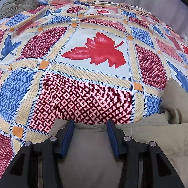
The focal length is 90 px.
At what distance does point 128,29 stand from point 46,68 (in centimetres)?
29.0

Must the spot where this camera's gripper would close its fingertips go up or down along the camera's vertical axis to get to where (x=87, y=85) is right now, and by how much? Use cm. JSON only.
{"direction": "up", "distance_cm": 5.5}

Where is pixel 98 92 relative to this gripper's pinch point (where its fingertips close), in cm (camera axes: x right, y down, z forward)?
(1.1, -4.3, 0.4)

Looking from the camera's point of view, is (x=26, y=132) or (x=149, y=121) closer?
(x=26, y=132)

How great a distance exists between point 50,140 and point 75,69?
11.9cm

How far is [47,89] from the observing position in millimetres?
120

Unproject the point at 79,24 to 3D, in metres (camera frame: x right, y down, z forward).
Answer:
(-0.040, -0.215, 0.209)

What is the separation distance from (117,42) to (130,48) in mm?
41

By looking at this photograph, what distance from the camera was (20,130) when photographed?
0.086 meters

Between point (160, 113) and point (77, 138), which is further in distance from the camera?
point (160, 113)

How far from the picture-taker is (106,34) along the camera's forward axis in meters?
0.211

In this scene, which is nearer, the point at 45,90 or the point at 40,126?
the point at 40,126

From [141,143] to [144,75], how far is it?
0.151 meters

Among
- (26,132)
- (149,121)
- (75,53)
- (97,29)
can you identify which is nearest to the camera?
(26,132)

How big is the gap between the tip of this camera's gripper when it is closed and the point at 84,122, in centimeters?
1.7

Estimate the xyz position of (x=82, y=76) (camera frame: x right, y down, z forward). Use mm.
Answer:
(-18, -29, 145)

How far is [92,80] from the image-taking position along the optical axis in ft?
0.474

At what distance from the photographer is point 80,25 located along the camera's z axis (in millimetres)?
209

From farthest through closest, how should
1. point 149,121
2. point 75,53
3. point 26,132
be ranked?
point 75,53
point 149,121
point 26,132

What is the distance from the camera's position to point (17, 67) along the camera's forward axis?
134mm

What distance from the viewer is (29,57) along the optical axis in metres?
0.144

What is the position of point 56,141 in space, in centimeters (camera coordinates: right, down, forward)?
(-3.4, 4.3, 6.8)

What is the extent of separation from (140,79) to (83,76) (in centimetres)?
11.4

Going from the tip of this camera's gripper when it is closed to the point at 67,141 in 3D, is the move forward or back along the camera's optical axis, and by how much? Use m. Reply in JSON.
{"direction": "back", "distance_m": 0.050}

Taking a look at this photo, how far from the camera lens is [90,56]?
0.176 m

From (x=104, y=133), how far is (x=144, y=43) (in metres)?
0.295

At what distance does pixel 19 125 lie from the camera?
0.287ft
